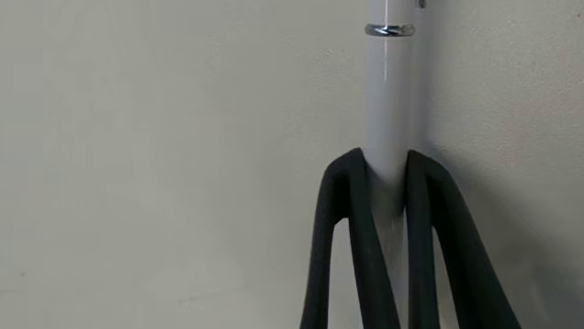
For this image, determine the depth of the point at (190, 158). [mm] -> 154 mm.
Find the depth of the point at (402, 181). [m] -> 0.116 m.
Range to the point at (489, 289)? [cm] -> 8.6 cm.
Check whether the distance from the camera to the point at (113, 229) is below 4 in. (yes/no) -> No.
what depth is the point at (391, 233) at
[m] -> 0.116 m.
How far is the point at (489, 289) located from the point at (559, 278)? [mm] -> 38 mm.
